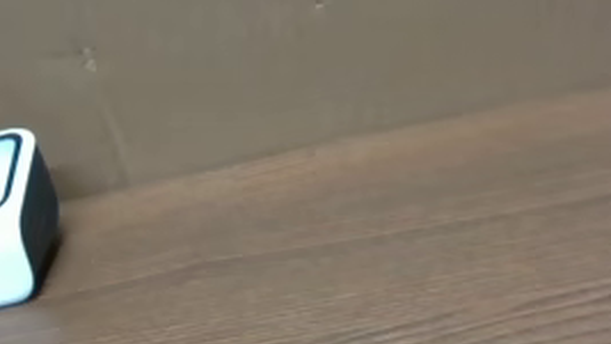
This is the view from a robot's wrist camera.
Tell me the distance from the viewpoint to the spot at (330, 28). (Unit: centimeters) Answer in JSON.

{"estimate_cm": 59.7}

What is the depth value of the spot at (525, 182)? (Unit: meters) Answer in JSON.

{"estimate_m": 0.508}

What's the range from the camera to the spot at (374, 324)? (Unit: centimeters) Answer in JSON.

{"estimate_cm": 40.5}

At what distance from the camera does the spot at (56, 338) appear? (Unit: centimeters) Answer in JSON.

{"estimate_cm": 45.5}

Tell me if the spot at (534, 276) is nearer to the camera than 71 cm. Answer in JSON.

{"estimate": true}

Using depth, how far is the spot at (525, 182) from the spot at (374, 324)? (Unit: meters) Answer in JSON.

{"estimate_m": 0.167}

